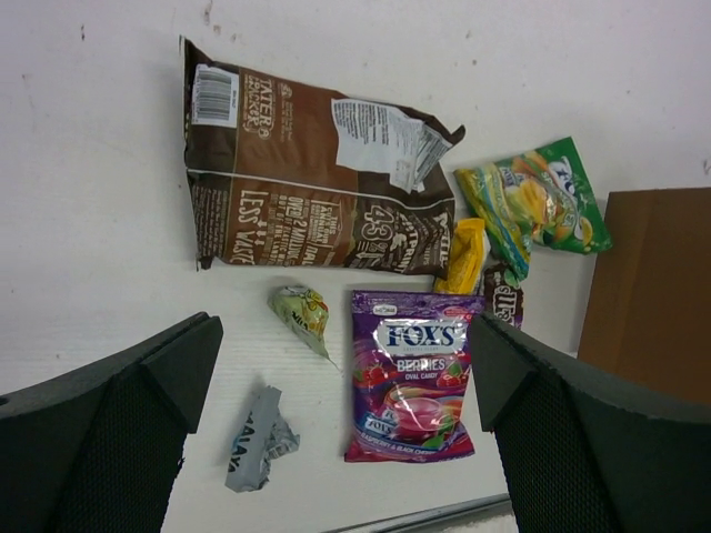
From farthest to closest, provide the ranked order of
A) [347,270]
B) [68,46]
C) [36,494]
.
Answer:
[347,270] > [68,46] > [36,494]

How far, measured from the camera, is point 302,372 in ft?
1.33

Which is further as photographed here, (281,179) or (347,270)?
(347,270)

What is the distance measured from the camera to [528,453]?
9.8cm

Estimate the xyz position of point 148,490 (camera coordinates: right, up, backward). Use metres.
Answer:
(-0.051, -0.052, -0.102)

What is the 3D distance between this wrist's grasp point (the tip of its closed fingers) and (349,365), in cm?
28.5

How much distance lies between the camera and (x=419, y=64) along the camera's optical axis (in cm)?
42.9

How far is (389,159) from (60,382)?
310 millimetres

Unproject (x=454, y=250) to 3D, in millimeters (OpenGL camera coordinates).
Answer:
(93, 20, -435)

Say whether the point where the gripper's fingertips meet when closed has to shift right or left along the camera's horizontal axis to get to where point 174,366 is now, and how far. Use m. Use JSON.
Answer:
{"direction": "left", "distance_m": 0.042}

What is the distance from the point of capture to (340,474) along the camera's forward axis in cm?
43.0

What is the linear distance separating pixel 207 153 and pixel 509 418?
26.7cm

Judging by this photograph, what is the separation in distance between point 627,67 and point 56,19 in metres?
0.62

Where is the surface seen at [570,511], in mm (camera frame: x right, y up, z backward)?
(38, -44, -79)

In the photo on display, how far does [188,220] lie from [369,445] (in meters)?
0.26

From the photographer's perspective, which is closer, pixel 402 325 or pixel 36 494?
pixel 36 494

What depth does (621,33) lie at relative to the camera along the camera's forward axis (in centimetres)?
54.3

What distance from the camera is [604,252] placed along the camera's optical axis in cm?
53.1

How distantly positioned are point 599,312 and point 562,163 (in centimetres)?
18.6

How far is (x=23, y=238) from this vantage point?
310mm

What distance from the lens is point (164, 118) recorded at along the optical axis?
13.42 inches

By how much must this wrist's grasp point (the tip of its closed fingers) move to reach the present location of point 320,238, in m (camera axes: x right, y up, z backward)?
(-0.025, 0.049, -0.195)

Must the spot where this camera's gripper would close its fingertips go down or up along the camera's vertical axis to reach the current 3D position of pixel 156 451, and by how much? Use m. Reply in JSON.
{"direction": "down", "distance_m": 0.020}

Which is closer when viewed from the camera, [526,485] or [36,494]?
[36,494]

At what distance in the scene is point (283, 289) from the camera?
0.39m

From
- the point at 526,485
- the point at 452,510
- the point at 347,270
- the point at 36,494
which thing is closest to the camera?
the point at 36,494

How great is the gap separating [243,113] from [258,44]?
103mm
